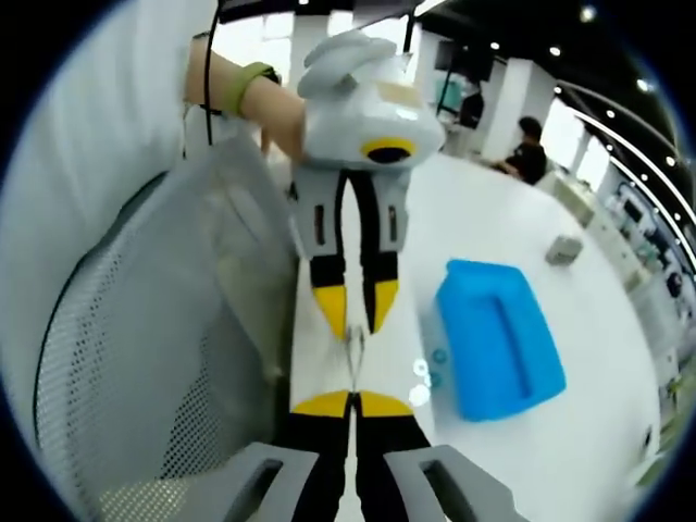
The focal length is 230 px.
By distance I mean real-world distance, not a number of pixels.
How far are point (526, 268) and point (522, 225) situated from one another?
0.612 feet

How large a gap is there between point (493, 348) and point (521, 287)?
0.284 feet

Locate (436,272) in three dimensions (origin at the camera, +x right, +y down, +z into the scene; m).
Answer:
(0.115, -0.008, 0.296)

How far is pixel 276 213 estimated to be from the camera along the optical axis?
0.27m

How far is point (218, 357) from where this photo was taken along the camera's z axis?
0.17 meters

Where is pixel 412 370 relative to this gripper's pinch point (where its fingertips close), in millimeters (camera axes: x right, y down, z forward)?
(56, 27, 79)

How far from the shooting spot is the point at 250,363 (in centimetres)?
19.4

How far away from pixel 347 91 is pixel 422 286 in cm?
23.6

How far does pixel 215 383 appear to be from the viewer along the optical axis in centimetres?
15.6

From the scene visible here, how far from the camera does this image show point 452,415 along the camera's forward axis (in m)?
0.17

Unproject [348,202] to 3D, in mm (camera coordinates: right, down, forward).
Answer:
(-4, -129, 379)

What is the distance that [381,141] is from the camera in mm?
94

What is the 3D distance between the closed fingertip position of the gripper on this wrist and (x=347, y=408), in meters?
0.04

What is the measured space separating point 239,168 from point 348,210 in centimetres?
19.3

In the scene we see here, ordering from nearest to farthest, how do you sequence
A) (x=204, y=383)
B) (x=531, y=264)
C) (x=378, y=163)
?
1. (x=378, y=163)
2. (x=204, y=383)
3. (x=531, y=264)

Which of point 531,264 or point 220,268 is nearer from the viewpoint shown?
point 220,268

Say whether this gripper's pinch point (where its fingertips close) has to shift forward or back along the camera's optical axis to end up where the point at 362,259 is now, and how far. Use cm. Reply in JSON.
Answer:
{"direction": "forward", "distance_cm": 4.9}

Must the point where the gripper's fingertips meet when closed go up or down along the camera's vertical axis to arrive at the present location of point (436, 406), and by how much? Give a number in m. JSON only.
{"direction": "down", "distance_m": 0.059}

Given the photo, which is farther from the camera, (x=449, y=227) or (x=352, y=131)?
(x=449, y=227)

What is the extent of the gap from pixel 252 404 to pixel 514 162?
2.25 m

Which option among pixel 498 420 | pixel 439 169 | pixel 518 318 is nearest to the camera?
pixel 498 420

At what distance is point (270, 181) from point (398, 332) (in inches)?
9.33

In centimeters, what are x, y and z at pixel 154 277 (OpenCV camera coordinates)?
(-15.6, 0.0, 13.4)

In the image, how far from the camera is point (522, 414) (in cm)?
17.1

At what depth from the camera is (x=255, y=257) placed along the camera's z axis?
0.776 ft

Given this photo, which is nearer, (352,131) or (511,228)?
(352,131)

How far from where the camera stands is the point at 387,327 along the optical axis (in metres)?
0.23
